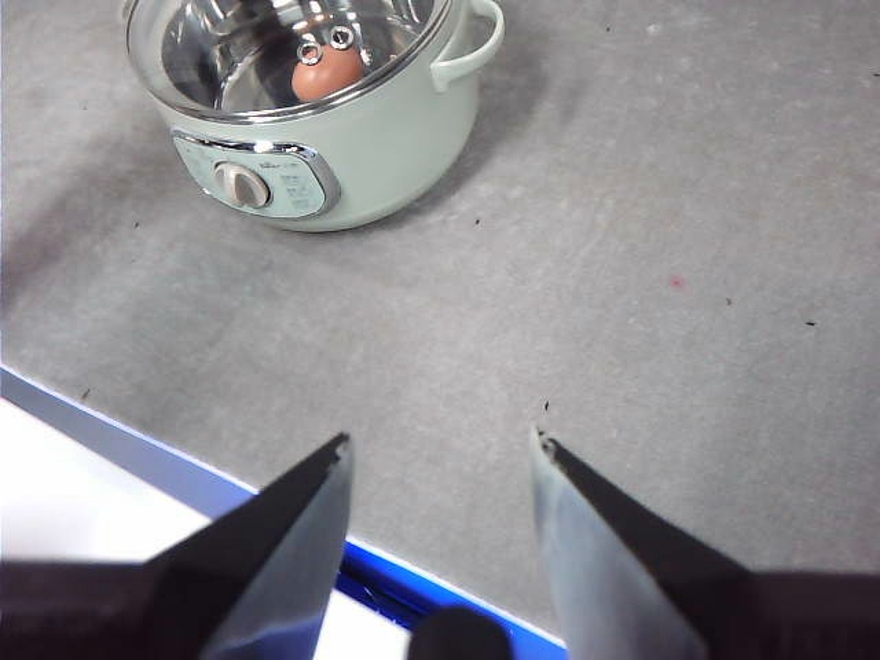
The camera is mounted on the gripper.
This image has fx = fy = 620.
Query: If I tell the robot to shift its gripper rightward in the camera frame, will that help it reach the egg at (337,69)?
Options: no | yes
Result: no
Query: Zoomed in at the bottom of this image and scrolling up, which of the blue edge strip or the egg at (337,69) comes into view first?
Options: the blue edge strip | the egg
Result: the blue edge strip
